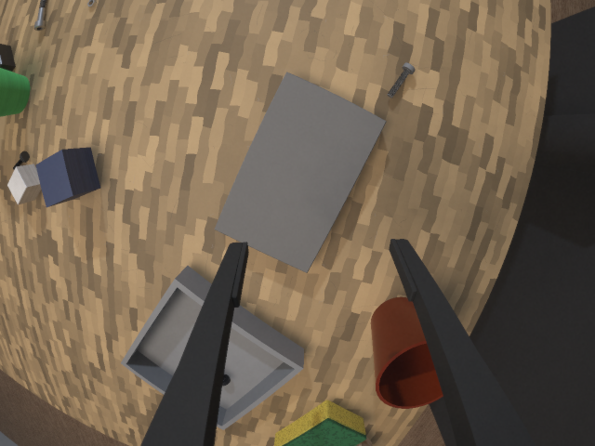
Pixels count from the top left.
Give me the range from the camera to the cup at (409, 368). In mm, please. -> 260mm
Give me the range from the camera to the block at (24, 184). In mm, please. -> 240mm
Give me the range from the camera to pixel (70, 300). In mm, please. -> 311mm
